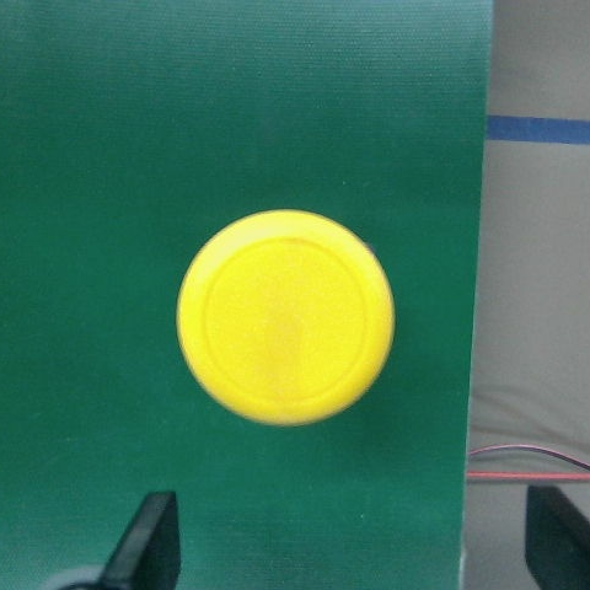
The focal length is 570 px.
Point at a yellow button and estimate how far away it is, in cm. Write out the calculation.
Pixel: (285, 304)
Edges: (177, 317), (392, 317)
Size in the image = 392 - 177 = 215 px
Physical size ≈ 5.3 cm
Distance = focal length · physical size / size in the image = 570 · 5.3 / 215 = 14.1 cm
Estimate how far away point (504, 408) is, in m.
0.254
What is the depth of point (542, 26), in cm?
23.6
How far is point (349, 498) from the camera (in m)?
0.179
